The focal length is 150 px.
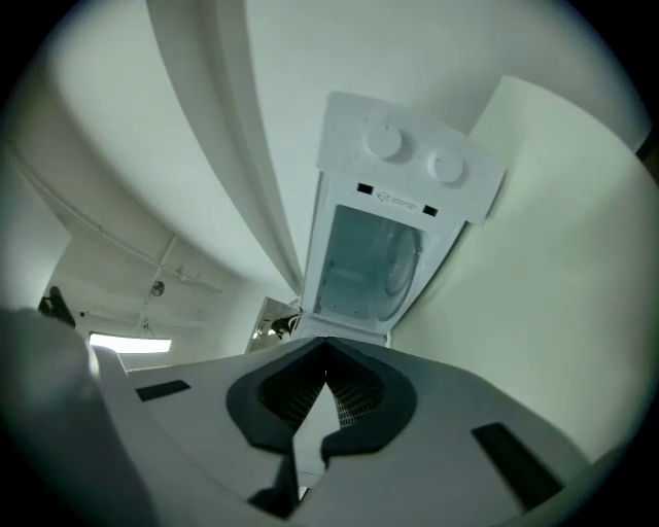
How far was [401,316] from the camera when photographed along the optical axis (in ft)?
1.102

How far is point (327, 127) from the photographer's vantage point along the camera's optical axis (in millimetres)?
145

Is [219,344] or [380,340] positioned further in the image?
[219,344]

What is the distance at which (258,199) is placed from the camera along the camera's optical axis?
78.0 cm

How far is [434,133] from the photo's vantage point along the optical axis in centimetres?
12.3

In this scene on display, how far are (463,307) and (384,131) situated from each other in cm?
25.8

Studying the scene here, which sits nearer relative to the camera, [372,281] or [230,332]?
[372,281]

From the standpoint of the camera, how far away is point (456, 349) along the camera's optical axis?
0.172m

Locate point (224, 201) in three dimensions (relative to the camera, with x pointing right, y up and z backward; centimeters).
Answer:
(-48.7, 28.9, -61.0)

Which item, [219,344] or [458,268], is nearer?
[458,268]

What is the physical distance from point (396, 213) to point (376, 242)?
309 mm

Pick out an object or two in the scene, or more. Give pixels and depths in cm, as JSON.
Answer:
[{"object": "turntable plate", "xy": [399, 264], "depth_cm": 38.8}, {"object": "open microwave", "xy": [408, 165], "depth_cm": 15.2}]

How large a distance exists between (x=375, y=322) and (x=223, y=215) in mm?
898

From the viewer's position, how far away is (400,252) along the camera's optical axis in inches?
15.68

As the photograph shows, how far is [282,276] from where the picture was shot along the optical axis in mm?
1709

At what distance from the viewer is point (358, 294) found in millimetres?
506

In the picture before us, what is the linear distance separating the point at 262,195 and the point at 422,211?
80.0cm

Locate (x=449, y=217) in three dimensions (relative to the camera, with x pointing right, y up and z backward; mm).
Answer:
(182, 70, -199)
